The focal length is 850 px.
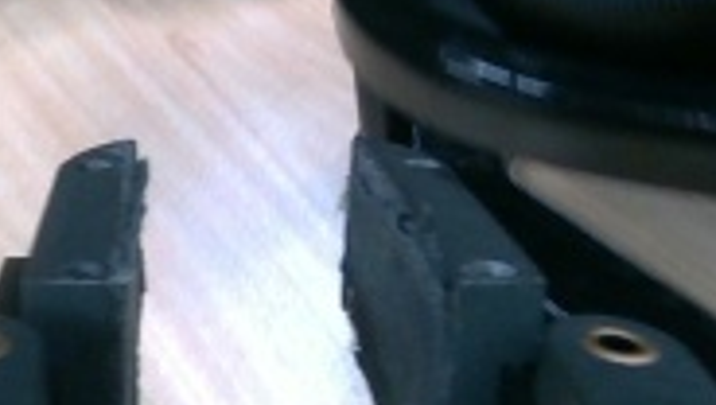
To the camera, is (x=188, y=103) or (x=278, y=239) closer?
(x=278, y=239)

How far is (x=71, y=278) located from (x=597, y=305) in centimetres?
19.8

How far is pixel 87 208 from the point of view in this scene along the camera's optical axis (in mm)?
88

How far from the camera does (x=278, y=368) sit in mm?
258

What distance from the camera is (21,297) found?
75 mm

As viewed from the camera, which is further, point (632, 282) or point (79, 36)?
point (79, 36)

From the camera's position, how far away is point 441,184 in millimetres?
99

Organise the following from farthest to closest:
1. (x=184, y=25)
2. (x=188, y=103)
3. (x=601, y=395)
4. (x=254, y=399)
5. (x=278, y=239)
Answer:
1. (x=184, y=25)
2. (x=188, y=103)
3. (x=278, y=239)
4. (x=254, y=399)
5. (x=601, y=395)

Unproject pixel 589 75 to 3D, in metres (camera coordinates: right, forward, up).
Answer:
(0.042, 0.169, 0.024)

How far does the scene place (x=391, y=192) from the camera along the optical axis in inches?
3.84

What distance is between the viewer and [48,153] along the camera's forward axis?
31.0 cm

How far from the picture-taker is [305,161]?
0.298m

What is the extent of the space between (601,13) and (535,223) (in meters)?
0.117

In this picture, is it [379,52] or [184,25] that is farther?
[184,25]

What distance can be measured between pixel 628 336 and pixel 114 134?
0.859ft

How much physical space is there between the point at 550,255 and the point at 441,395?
0.603 feet

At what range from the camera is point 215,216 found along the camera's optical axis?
0.289 meters

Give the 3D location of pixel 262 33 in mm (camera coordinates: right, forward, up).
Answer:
(-38, 333, 67)

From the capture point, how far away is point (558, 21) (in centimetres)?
16.2

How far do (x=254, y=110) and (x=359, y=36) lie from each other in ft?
0.417

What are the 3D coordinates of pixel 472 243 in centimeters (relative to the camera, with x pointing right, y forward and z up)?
(1.0, 8.6, -0.4)

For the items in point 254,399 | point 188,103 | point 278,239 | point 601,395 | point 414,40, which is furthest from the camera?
point 188,103

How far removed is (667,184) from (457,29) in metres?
0.049
